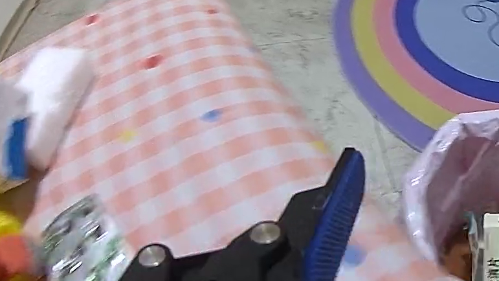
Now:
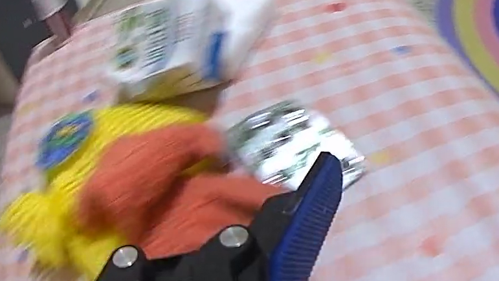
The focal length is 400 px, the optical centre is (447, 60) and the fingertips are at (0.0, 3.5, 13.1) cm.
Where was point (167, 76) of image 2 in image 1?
out of view
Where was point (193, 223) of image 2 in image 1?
out of view
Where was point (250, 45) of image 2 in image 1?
[64, 123]
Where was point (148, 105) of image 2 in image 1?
out of view
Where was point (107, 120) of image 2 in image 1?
out of view
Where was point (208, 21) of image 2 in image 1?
[3, 111]
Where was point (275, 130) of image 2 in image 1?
[73, 239]
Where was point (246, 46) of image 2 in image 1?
[58, 125]
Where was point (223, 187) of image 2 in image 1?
out of view
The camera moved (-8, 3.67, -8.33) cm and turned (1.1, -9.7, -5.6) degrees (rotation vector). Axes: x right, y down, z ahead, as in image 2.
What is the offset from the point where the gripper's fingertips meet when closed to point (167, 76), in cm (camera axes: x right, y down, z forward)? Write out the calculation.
In image 1: out of view, so can't triangulate
Depth ≈ 22.9 cm
Right of the camera ≈ -19.5 cm
Down from the camera ≈ 1.1 cm
From the fingertips = (right, down, depth) - fingertips = (-19.5, 1.1, 22.9) - (0.0, 3.5, 13.1) = (-19.5, -2.4, 9.8) cm
If I closed now, would that point be between the fingertips? no
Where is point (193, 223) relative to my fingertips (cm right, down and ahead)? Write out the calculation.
In image 1: out of view, so can't triangulate
Depth ≈ 16.4 cm
Right of the camera ≈ -13.1 cm
Down from the camera ≈ 8.4 cm
From the fingertips = (right, down, depth) - fingertips = (-13.1, 8.4, 16.4) - (0.0, 3.5, 13.1) = (-13.1, 4.9, 3.3) cm
If I closed now, would that point be between the fingertips? no
